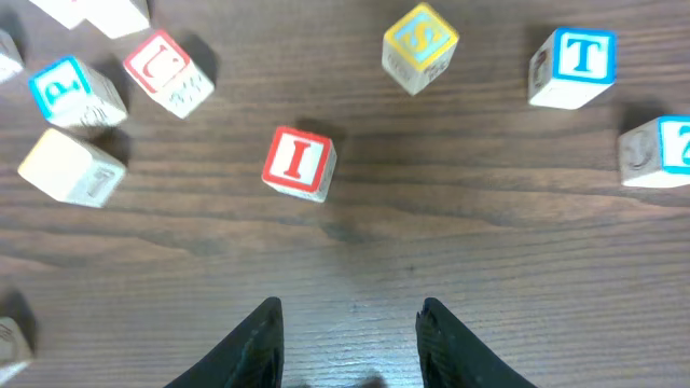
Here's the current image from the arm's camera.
**Suppose the picture is spun 180°: on which side of the big red-framed cube near 162,68 does the block near 574,60 land, left or right?**
left

**Which side of the big red-framed cube near 162,68, left or right from the camera's view, is nearer to the block near 574,60 for a hand to reach in?**
right

